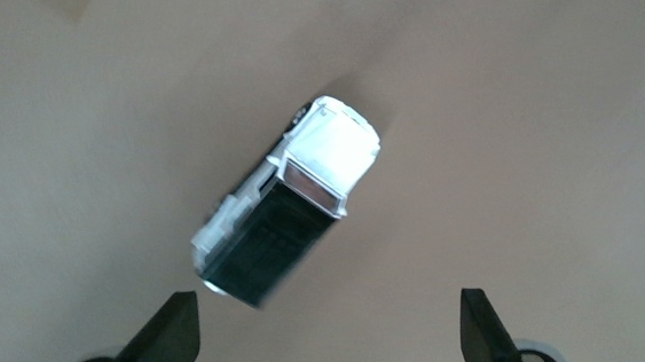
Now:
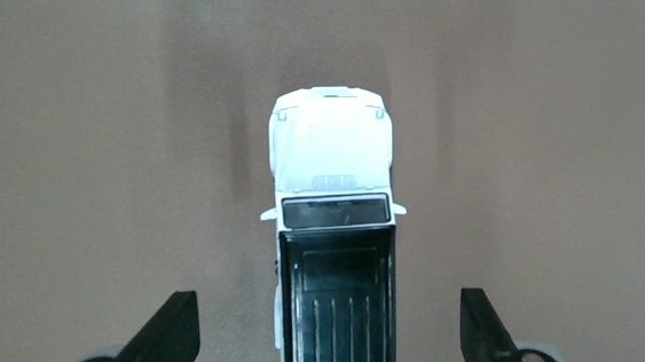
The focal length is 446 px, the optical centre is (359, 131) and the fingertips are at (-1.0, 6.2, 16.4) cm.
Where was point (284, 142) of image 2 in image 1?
[313, 127]
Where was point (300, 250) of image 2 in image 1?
[280, 196]
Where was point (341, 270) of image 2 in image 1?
[292, 222]
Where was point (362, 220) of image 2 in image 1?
[322, 203]
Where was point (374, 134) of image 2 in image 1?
[361, 159]
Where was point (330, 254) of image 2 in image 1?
[293, 210]
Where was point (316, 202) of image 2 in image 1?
[304, 173]
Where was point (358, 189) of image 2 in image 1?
[329, 183]
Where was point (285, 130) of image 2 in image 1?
[319, 121]
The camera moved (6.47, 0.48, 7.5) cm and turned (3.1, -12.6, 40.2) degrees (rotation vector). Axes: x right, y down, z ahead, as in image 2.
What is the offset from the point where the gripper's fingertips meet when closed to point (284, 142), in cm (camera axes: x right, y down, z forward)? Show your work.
Match in image 1: (313, 127)
Lens distortion: small
Without the rotation = (313, 127) rotated by (-3.1, 12.6, -40.2) degrees = (420, 147)
Disparity in x = 420 − 284 = 136 px
Pixels from centre = 420 − 359 = 61 px
Depth = (focal length × move right − pixels from centre × move ahead) / disparity = (446 × 6.47 − 61 × 7.5) / 136 = (2885.62 − 457.5) / 136 = 2428.12 / 136 = 17.9 cm
Right of the camera = (x − centre x) × depth / focal length = (284 − 359) × 17.9 / 446 = -3.0 cm
Down from the camera = (y − centre y) × depth / focal length = (142 − 131) × 17.9 / 446 = 0.4 cm
Offset = (right, down, depth) − fingertips = (-3.0, 0.4, 17.9) − (-1.0, 6.2, 16.4) = (-2.0, -5.8, 1.5) cm
Would the fingertips close on that exact spot? no
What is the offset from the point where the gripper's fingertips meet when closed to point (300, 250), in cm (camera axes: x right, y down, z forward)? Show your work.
Match in image 1: (280, 196)
Lens distortion: small
Without the rotation = (280, 196) rotated by (-3.1, 12.6, -40.2) degrees = (440, 222)
Disparity in x = 440 − 300 = 140 px
Pixels from centre = 440 − 359 = 81 px
Depth = (focal length × move right − pixels from centre × move ahead) / disparity = (446 × 6.47 − 81 × 7.5) / 140 = (2885.62 − 607.5) / 140 = 2278.12 / 140 = 16.3 cm
Right of the camera = (x − centre x) × depth / focal length = (300 − 359) × 16.3 / 446 = -2.2 cm
Down from the camera = (y − centre y) × depth / focal length = (250 − 131) × 16.3 / 446 = 4.3 cm
Offset = (right, down, depth) − fingertips = (-2.2, 4.3, 16.3) − (-1.0, 6.2, 16.4) = (-1.2, -1.9, -0.1) cm
Would the fingertips close on that exact spot? no
